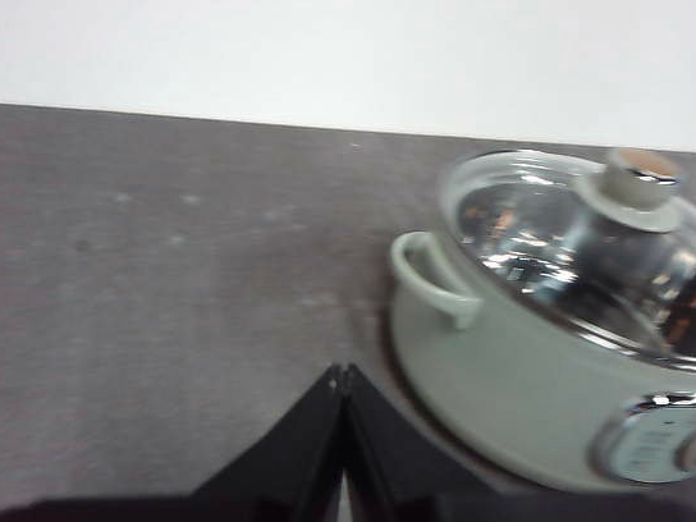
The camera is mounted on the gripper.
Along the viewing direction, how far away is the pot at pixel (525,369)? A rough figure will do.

Looks like 33 cm.

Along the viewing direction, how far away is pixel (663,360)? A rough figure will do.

Looks like 30 cm.

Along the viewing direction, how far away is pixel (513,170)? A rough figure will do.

Looks like 46 cm.

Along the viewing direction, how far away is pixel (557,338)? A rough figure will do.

Looks like 32 cm.

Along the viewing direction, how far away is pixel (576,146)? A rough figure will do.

Looks like 91 cm.

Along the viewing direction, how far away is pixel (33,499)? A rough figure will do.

Looks like 32 cm.

